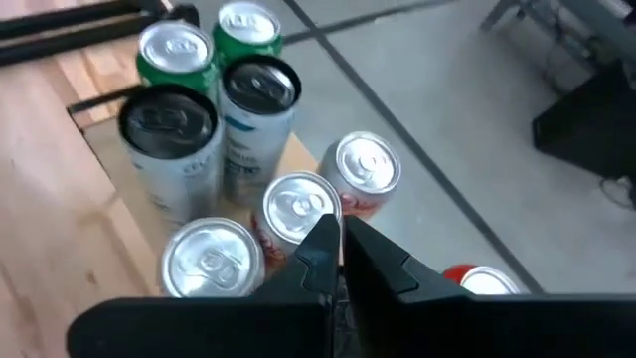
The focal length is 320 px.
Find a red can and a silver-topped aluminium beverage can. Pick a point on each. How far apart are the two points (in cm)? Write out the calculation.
Red can: pixel (482, 279), depth ≈ 23.0 cm
Silver-topped aluminium beverage can: pixel (361, 167), depth ≈ 24.9 cm
Offset in the image plane ≈ 11.7 cm
Depth offset = 24.9 − 23.0 = 1.9 cm
Distance = √(offset in the image plane² + depth offset²) = √(11.7² + 1.9²) = 11.9 cm
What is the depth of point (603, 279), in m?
1.673
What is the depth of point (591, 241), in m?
1.775
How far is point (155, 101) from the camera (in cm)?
18.9
